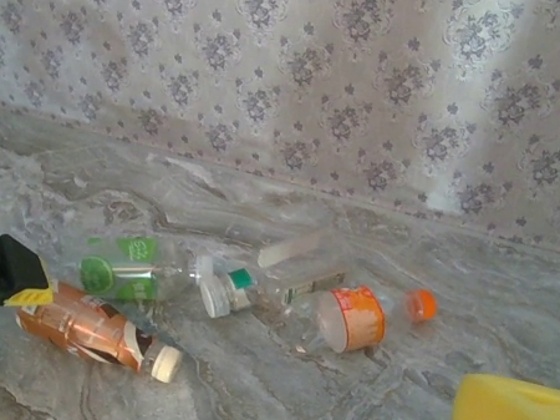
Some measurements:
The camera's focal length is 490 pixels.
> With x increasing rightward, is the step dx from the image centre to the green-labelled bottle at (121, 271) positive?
no
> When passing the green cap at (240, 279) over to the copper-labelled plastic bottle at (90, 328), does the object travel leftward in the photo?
yes
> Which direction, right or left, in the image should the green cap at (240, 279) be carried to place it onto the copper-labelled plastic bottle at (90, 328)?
left
